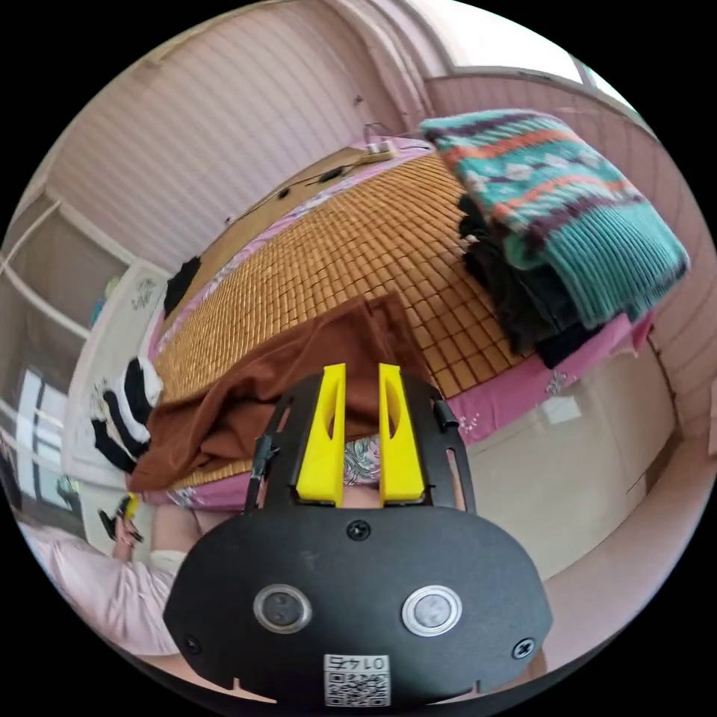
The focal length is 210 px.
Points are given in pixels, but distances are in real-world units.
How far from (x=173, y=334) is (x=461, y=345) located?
1467 millimetres

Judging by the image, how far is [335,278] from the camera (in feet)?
1.52

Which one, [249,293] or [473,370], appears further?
[249,293]

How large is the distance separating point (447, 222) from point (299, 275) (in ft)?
1.34

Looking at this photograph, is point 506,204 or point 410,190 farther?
point 410,190

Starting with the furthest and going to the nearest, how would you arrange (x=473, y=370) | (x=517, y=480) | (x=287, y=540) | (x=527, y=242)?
(x=517, y=480), (x=473, y=370), (x=527, y=242), (x=287, y=540)

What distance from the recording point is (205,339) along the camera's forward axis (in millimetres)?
692

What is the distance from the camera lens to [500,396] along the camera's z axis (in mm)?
253

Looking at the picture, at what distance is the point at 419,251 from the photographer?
1.268 ft

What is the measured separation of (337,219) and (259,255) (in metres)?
0.38

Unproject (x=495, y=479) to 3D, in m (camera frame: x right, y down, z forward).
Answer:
(0.503, 0.416, 0.608)

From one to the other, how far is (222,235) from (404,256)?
1.83 m

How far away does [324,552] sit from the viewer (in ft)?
0.13

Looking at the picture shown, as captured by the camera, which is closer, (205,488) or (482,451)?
(205,488)

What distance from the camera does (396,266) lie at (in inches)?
15.57

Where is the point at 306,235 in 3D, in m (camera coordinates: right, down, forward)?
(-0.179, -0.446, 0.628)

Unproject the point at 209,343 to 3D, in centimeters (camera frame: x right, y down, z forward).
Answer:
(-55.2, -8.1, 66.0)

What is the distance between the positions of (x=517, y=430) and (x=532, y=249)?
2.437 feet

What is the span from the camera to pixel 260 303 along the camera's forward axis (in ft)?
1.91

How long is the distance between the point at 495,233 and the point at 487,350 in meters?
0.16

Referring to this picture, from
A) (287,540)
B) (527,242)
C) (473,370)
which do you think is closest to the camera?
(287,540)

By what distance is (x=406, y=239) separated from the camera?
416 millimetres

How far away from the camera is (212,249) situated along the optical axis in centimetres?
133.3
